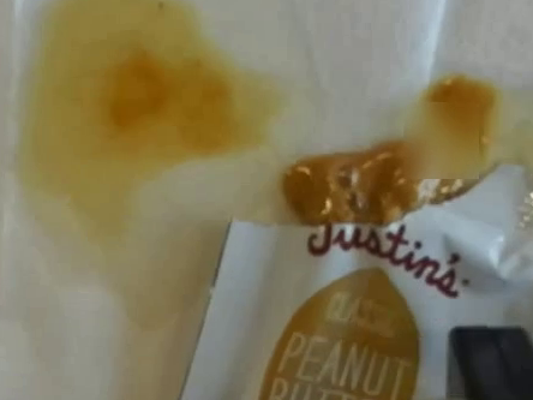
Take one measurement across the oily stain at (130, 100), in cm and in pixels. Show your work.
True size: about 4.9 cm
Edges: (41, 195), (199, 27)
Apparent size = sqrt((199 - 41)^2 + (195 - 27)^2) = 231 px
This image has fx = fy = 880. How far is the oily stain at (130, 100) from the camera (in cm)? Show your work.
Depth = focal length * true size / apparent size = 880 * 4.9 / 231 = 18.7 cm
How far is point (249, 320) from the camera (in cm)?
17.7
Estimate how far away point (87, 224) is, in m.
0.187
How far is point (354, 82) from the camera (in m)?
0.175
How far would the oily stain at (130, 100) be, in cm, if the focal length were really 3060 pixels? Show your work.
Depth = focal length * true size / apparent size = 3060 * 4.9 / 231 = 64.9 cm
